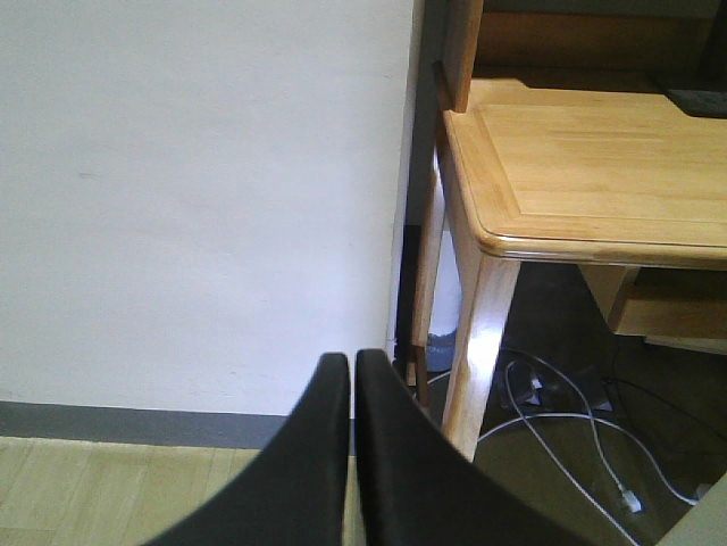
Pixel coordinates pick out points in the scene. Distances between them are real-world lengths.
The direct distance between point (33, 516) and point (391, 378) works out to 119.6 centimetres.
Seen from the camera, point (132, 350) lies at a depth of 101.4 centimetres.
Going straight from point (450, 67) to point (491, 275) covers 35.8 centimetres.
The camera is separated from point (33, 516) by 103.3 centimetres.
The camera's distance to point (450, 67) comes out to 77.3 centimetres.
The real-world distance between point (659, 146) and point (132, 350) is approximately 88.4 centimetres.
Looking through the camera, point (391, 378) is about 10.2 centimetres away.
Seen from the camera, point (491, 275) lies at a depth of 54.2 centimetres.
